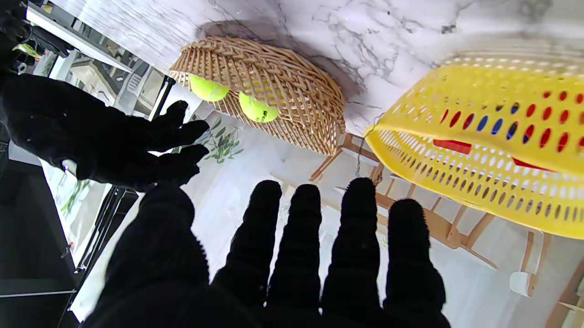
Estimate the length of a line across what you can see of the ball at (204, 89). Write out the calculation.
True size ≈ 5.8 cm
Edges: (190, 84), (224, 96)
Size in the image = √((224 - 190)² + (96 - 84)²) = 36 px
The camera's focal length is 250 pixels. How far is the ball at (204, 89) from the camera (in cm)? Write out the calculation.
Depth = focal length · true size / size in the image = 250 · 5.8 / 36 = 40.3 cm
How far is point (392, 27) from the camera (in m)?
0.178
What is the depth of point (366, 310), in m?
0.091
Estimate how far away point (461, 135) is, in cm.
13.6
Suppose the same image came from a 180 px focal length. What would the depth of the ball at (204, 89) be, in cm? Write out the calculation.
Depth = focal length · true size / size in the image = 180 · 5.8 / 36 = 29.0 cm
